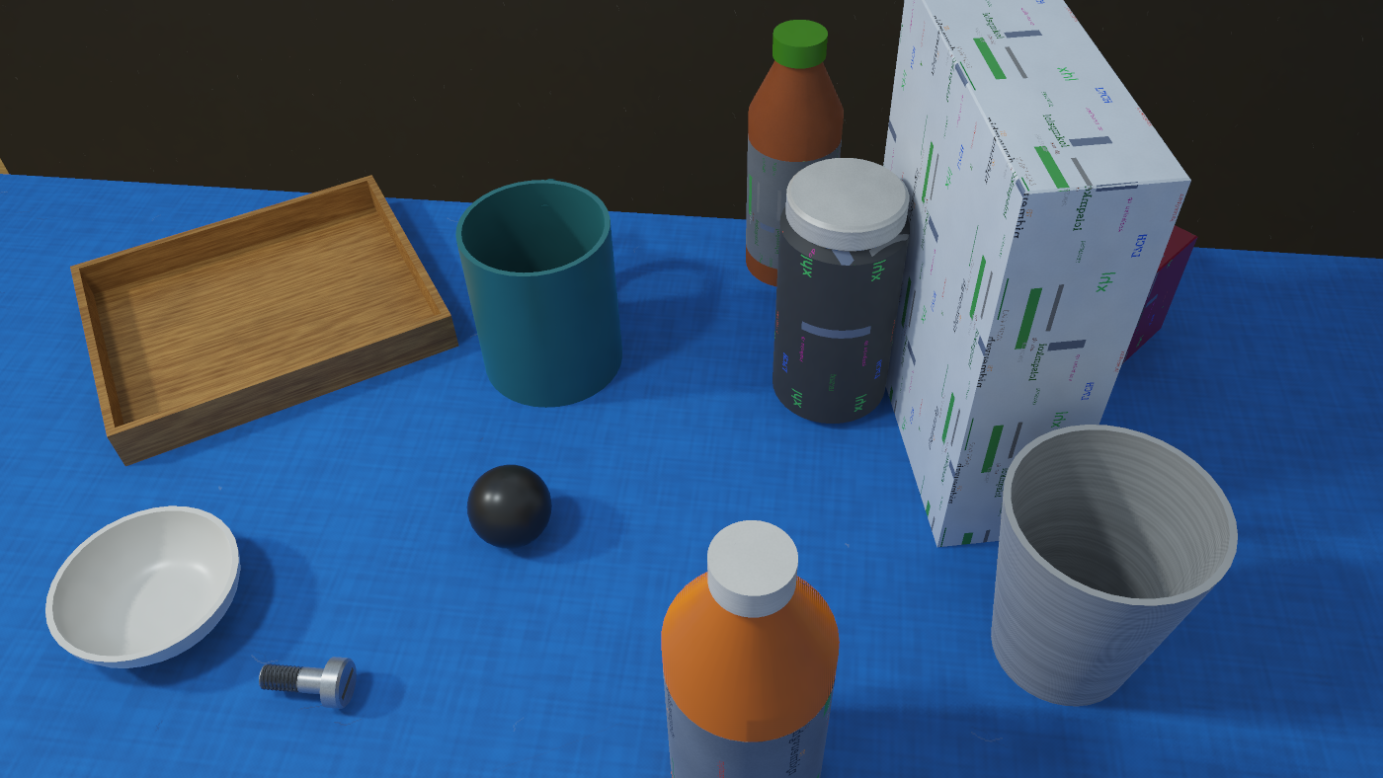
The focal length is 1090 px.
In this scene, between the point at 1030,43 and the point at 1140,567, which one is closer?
the point at 1030,43

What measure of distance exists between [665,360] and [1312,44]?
70.9cm

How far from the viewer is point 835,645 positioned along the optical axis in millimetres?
392

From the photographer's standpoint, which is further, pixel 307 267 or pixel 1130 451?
pixel 307 267

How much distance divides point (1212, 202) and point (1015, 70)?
757mm

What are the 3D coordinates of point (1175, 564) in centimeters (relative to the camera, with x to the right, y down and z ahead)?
(21.1, 7.7, 47.8)

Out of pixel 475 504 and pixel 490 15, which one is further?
pixel 490 15

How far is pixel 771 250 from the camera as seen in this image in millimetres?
683

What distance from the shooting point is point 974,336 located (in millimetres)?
471

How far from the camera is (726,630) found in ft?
1.209

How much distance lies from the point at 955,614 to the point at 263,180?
3.263ft

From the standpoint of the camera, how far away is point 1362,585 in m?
0.542

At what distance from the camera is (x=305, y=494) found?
0.595 m

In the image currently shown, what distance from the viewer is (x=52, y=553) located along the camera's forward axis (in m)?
0.572

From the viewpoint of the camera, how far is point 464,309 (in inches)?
27.34

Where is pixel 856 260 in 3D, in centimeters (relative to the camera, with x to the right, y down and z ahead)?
(8.0, -6.2, 53.0)

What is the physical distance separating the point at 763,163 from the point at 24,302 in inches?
19.07
